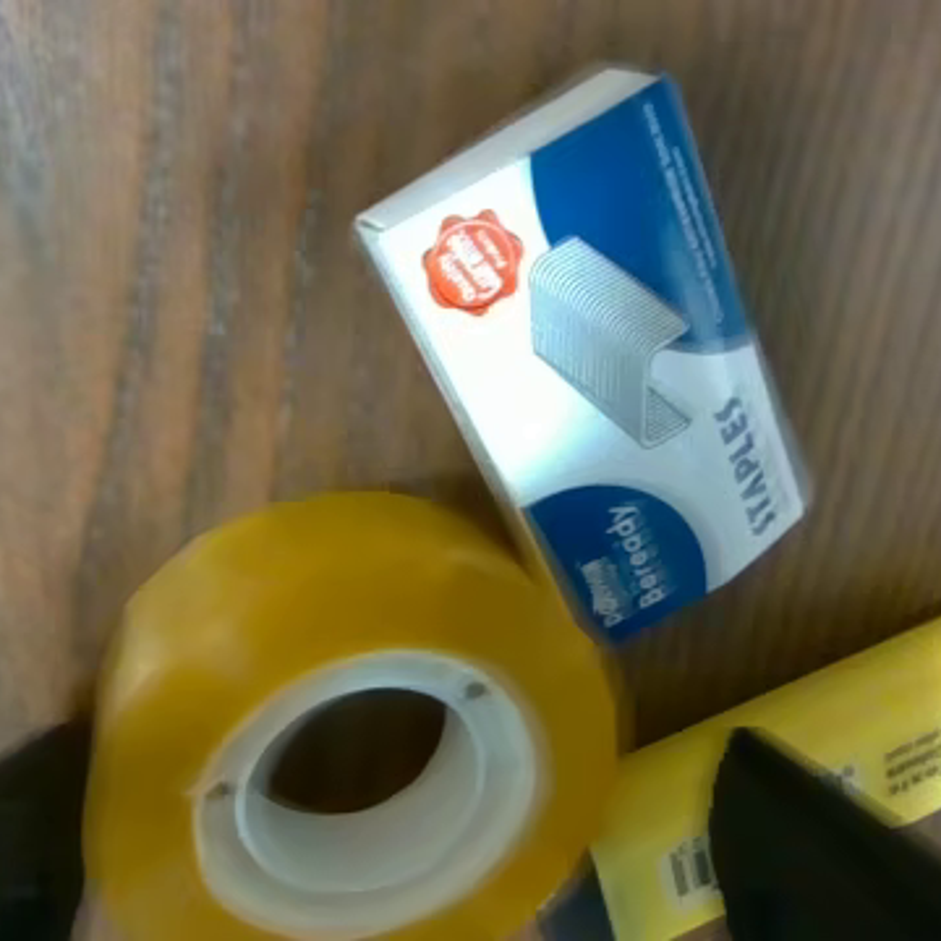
<question>how far sideways is the barcode label at (688, 866) from the tool tip
Measure in cm.</question>
<answer>3.8 to the right</answer>
<question>Are my finger tips less than 3.1 centimetres off from the yellow highlighter? Answer yes or no.</question>
<answer>No.</answer>
<question>how far to the yellowish tape roll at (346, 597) from the fingertips
Measure in cm. Number only.</question>
<answer>2.8</answer>
<question>Need depth of the barcode label at (688, 866) from the camera. Measure in cm. Number only.</question>
<answer>10.7</answer>
